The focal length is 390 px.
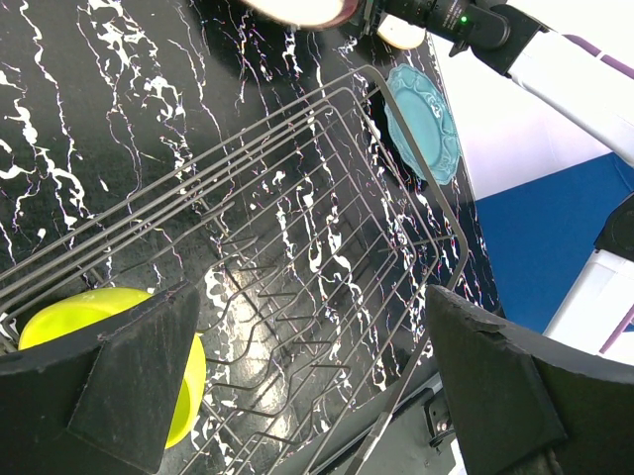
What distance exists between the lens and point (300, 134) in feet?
1.561

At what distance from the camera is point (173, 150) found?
363mm

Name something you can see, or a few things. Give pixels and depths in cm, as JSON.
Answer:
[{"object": "rack", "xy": [296, 238], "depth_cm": 44.2}, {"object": "bowl", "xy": [79, 313], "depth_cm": 20.9}]

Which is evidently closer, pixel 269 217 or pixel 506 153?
pixel 269 217

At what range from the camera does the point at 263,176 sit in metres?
0.426

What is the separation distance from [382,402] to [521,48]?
43.6 cm

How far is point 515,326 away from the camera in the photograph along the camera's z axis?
0.101m

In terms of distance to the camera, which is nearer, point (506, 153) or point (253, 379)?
point (253, 379)

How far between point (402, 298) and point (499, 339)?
1.535 feet

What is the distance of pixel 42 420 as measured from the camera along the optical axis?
63 mm

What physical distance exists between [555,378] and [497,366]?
0.022m

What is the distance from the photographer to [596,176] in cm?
60.6

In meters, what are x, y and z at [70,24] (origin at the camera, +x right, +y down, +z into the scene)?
(-0.209, -0.184, 0.323)

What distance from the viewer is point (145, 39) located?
36.4 cm

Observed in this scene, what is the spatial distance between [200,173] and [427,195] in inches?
15.71

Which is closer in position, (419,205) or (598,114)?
(598,114)

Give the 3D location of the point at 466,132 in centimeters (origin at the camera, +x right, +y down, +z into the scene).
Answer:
(31.4, -23.3, 81.9)

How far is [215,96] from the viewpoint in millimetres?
404
